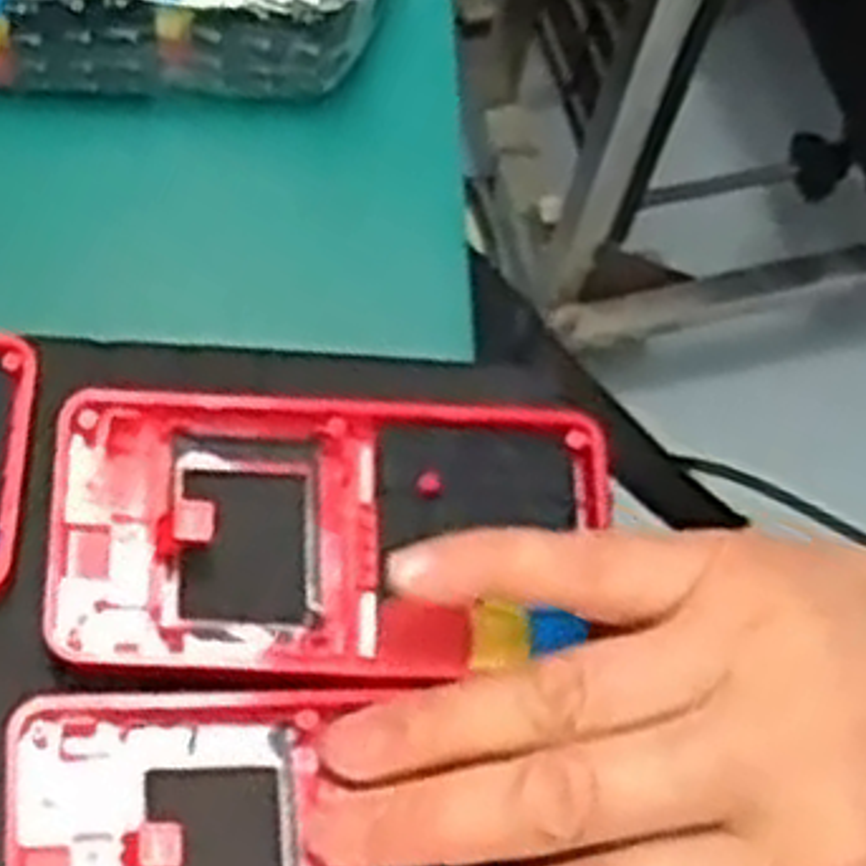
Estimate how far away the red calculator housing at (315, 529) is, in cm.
37.6
